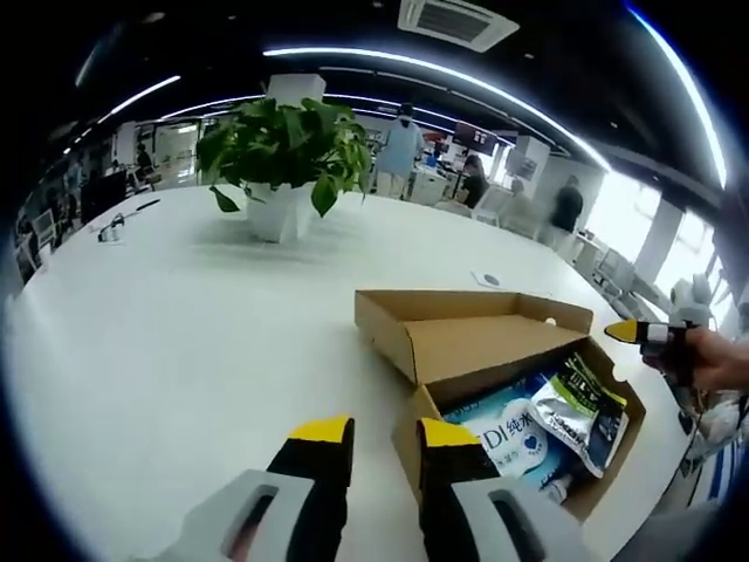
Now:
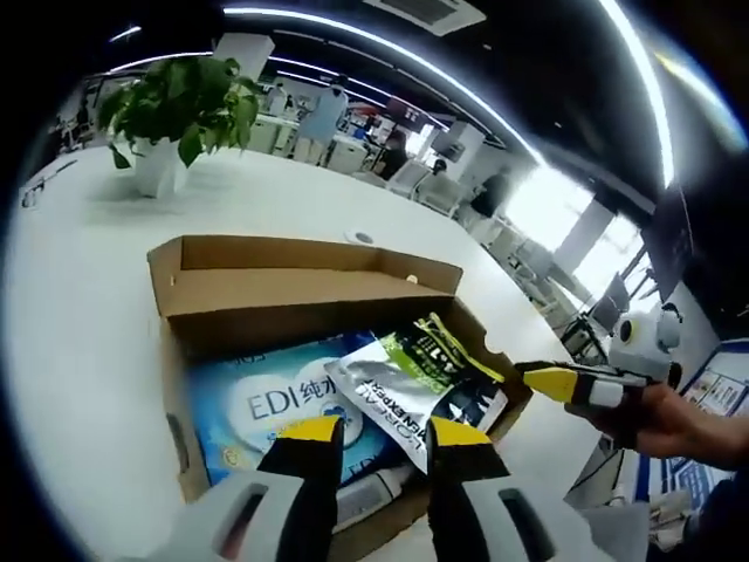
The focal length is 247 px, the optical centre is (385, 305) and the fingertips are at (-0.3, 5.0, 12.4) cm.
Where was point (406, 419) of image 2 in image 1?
[577, 439]
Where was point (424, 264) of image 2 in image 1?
[559, 307]
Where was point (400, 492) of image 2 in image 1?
[566, 495]
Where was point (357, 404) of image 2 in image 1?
[550, 432]
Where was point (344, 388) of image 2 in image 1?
[539, 421]
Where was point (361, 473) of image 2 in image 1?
[546, 483]
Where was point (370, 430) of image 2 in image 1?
[552, 451]
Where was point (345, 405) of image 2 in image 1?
[537, 434]
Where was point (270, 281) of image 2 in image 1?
[458, 336]
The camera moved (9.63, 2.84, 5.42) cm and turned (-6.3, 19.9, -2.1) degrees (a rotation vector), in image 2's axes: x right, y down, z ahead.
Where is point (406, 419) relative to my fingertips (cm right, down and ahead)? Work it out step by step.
In image 1: (577, 439)
Lens distortion: too large to triangulate
Estimated depth ≈ 16.3 cm
Right of the camera ≈ 1.4 cm
Down from the camera ≈ 8.2 cm
From the fingertips = (right, down, depth) − fingertips = (1.4, 8.2, 16.3) − (-0.3, 5.0, 12.4) = (1.7, 3.2, 3.9) cm
Is that point where the fingertips would close? no
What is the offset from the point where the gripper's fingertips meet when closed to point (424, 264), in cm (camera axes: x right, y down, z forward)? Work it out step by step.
In image 1: (559, 307)
Lens distortion: too large to triangulate
Estimated depth ≈ 33.7 cm
Right of the camera = (x − centre x) × depth / focal length = (424 − 385) × 33.7 / 247 = 5.3 cm
Down from the camera = (y − centre y) × depth / focal length = (264 − 305) × 33.7 / 247 = -5.6 cm
From the fingertips = (right, down, depth) − fingertips = (5.3, -5.6, 33.7) − (-0.3, 5.0, 12.4) = (5.6, -10.6, 21.3) cm
Is that point where the fingertips would close? no
